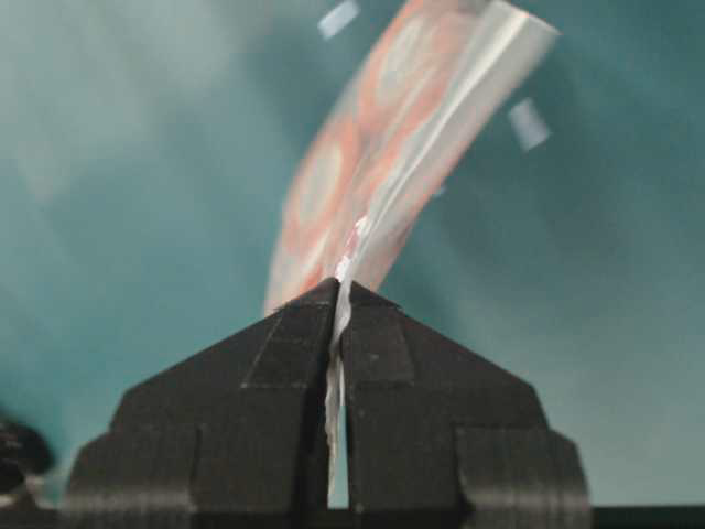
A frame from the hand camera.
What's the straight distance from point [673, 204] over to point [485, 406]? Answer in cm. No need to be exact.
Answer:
The distance from point [673, 204] to point [485, 406] is 24 centimetres.
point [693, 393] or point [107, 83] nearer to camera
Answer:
Weighing point [693, 393] against point [107, 83] for camera distance, the nearer is point [693, 393].
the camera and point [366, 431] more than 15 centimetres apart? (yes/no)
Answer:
no
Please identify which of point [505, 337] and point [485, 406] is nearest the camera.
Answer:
Depth-wise, of point [505, 337] and point [485, 406], the nearer is point [485, 406].
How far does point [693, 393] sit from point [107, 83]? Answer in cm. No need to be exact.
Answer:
Straight-line distance, point [107, 83] to point [693, 393]: 31 centimetres.
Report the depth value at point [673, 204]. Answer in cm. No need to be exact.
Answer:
The depth of point [673, 204] is 29 centimetres.
